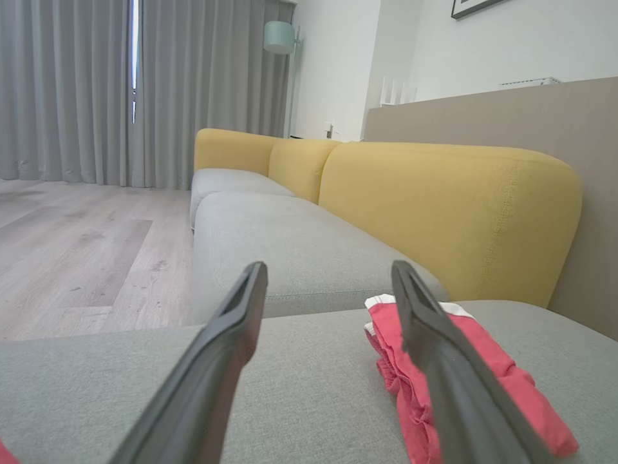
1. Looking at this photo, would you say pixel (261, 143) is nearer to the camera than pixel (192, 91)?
yep
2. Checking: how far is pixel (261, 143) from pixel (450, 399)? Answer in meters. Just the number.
2.805
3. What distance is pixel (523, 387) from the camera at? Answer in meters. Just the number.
0.250
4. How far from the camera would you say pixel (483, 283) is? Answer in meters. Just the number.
0.734
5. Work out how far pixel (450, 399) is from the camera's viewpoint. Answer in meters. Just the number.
0.064
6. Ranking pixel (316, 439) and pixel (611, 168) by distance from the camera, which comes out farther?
pixel (611, 168)
